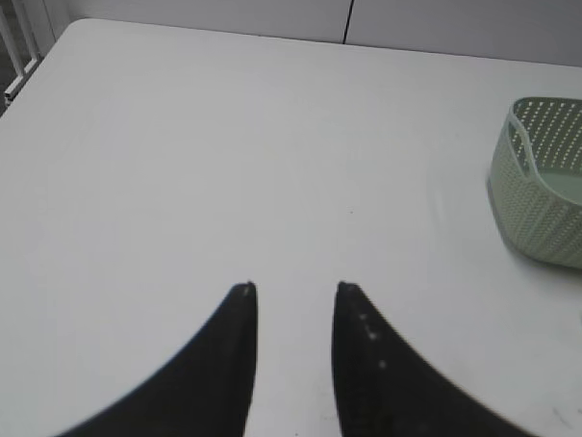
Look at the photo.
Give the distance from the end effector fingertips to the basket at <545, 197>. Tell me briefly.

Distance from the fingertips to the basket at <545, 197>: 283 millimeters.

